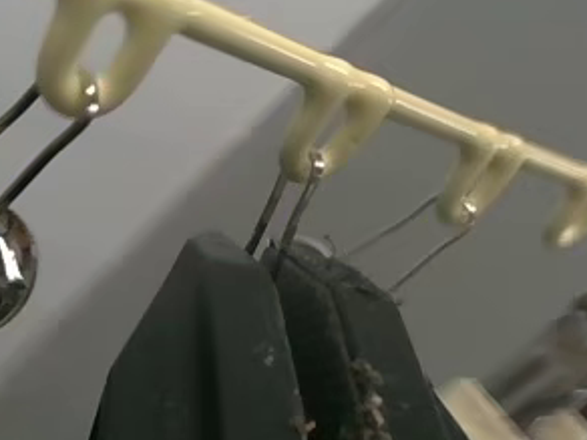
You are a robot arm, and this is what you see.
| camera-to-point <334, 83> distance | 106 millimeters. |
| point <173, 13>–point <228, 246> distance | 33 millimeters. |
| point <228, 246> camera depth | 88 millimeters. |
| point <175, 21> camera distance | 103 millimeters. |
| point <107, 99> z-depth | 109 millimeters. |
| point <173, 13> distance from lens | 101 millimeters. |
